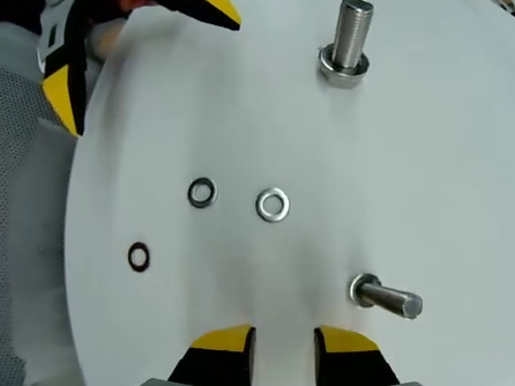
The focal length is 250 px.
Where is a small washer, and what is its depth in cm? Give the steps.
Location: (271, 216)
Endpoints: (273, 187), (273, 222)
Size in the image = 222 - 187 = 35 px
True size ≈ 2.0 cm
Distance from the camera = focal length · true size / size in the image = 250 · 2.0 / 35 = 14.3 cm
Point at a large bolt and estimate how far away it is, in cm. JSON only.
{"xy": [343, 62], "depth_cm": 13.2}
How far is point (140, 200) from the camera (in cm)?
14.5
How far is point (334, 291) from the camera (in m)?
0.130
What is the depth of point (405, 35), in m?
0.161
